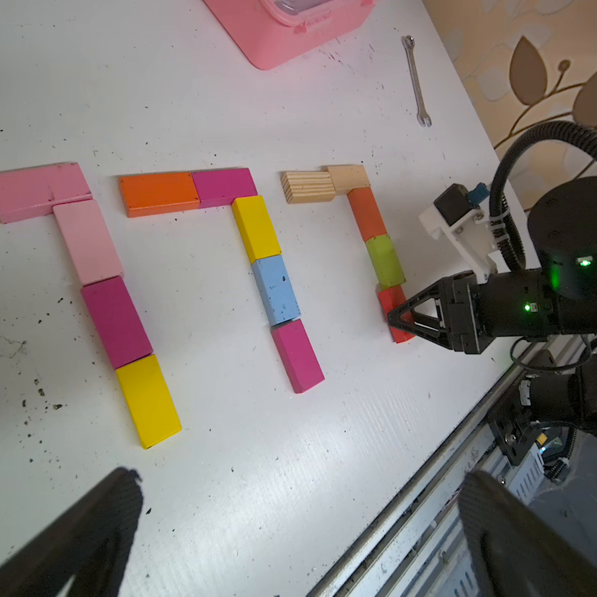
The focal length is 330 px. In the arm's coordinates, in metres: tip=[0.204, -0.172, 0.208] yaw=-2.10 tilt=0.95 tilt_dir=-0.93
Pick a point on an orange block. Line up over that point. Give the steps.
Orange block: pixel (367, 212)
Spot straight below the gripper: (178, 454)
Error right in the image ≈ 0.185 m
Error up in the image ≈ 0.252 m
Image right, in the arm's axes = (cos(yaw), sin(yaw)) = (cos(-2.10), sin(-2.10)) = (-0.505, -0.863)
Image up, in the arm's axes = (-sin(yaw), cos(yaw)) = (0.863, -0.505)
Move = error right · image right + error up · image up = 0.185 · (-0.505, -0.863) + 0.252 · (0.863, -0.505) = (0.124, -0.287) m
New position = tip + move = (0.204, -0.172) + (0.124, -0.287) = (0.328, -0.459) m
Length of the move = √(0.124² + (-0.287)²) = 0.313 m
Lined up already (within 0.02 m)? 0.313 ≥ 0.02, so no
